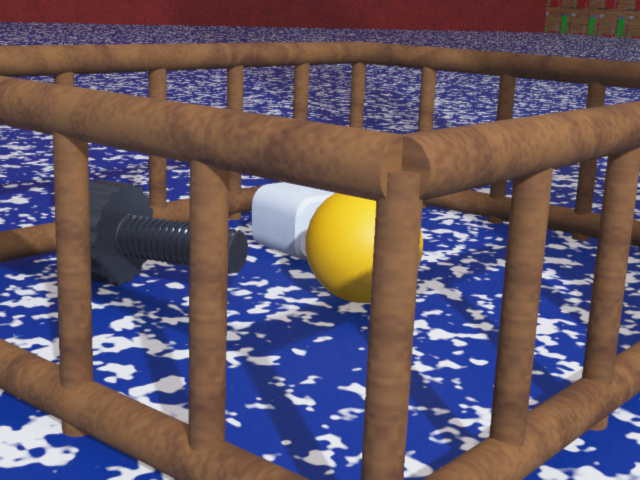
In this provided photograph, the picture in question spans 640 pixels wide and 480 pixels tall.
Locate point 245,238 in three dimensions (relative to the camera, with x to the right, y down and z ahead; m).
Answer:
(-0.027, -0.001, 0.335)

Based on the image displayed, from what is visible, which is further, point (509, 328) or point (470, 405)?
point (470, 405)

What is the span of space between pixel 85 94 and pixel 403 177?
86mm

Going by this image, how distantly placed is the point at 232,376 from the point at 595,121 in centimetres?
12.7

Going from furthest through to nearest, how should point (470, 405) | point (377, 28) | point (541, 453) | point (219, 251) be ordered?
point (377, 28), point (470, 405), point (541, 453), point (219, 251)

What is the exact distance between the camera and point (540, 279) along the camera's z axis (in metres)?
0.199

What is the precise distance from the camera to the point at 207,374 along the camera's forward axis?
19.5cm

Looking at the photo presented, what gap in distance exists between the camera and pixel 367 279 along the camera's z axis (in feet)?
1.059

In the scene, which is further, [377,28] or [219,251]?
[377,28]

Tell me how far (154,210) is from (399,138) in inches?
10.96

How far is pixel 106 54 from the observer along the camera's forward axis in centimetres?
38.2

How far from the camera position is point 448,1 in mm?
4009

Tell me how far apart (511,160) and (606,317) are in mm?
82

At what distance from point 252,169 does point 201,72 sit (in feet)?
3.905

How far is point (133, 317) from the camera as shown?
318 millimetres

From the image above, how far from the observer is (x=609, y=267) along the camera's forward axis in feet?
0.773

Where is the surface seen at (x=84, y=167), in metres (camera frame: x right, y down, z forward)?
(-0.055, -0.017, 0.217)

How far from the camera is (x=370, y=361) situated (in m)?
0.165

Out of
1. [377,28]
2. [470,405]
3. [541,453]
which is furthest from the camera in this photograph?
[377,28]

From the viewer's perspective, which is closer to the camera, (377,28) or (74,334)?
(74,334)

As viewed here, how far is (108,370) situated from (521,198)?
5.43 inches

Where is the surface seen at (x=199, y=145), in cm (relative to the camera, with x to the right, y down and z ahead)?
(-2.3, -1.8, 18.0)

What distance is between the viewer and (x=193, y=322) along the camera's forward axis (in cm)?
19.3
